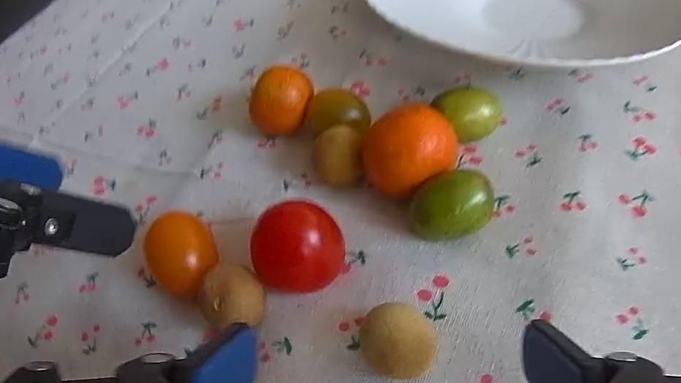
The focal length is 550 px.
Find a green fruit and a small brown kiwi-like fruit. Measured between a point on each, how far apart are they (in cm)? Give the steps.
Green fruit: at (454, 203), depth: about 21.4 cm
Small brown kiwi-like fruit: at (397, 338), depth: about 17.9 cm
Offset in the image plane: about 5.1 cm
Depth offset = 21.4 - 17.9 = 3.5 cm
Straight-line distance = sqrt(offset in the image plane^2 + depth offset^2) = sqrt(5.1^2 + 3.5^2) = 6.2 cm
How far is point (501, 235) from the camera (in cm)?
22.3
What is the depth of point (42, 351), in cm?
20.4
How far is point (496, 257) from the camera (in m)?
0.216
